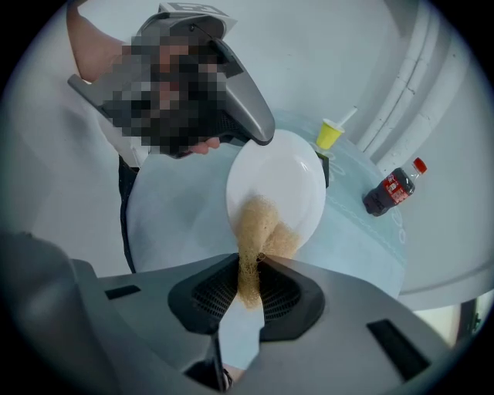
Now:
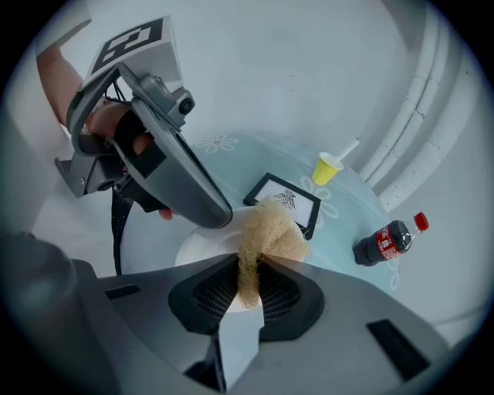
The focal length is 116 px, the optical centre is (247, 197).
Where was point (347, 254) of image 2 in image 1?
[359, 206]
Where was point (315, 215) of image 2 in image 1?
[327, 170]
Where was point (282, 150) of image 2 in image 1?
[285, 120]
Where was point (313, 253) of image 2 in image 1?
[332, 201]
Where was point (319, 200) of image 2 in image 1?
[327, 158]
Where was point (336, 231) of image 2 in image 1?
[346, 185]
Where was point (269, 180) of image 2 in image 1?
hidden
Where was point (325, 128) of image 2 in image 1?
[321, 104]
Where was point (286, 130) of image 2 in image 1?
[284, 106]
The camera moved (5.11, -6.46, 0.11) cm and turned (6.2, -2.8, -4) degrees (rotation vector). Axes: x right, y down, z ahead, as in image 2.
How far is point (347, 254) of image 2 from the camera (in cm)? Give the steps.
Match in image 1: (359, 206)
Lens distortion: too large to triangulate
Estimated depth ≈ 18.8 cm
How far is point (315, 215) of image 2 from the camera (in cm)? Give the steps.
Match in image 1: (327, 170)
Lens distortion: too large to triangulate
Estimated depth ≈ 22.9 cm
